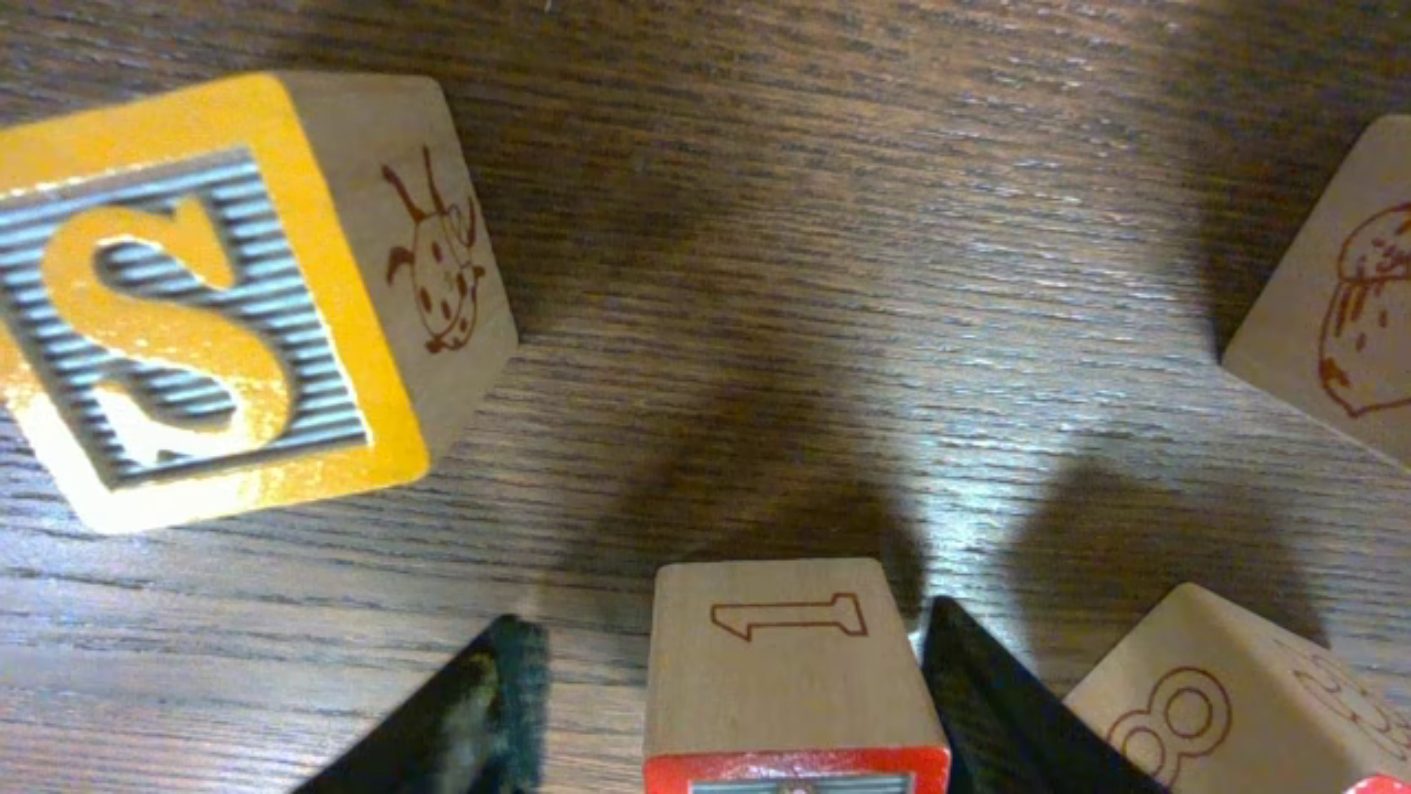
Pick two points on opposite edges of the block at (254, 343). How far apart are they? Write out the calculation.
Physical size ≈ 3.0 cm
Opposite edges: (208, 84), (283, 503)
Size in pixels = √((283 - 208)² + (503 - 84)²) = 426 px
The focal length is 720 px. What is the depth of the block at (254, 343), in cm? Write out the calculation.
Distance from the camera = focal length × physical size / size in pixels = 720 × 3.0 / 426 = 5.1 cm
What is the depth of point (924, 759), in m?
0.069
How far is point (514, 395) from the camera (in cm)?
8.6
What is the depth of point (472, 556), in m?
0.096
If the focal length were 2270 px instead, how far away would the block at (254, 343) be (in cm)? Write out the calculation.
Distance from the camera = focal length × physical size / size in pixels = 2270 × 3.0 / 426 = 16.0 cm
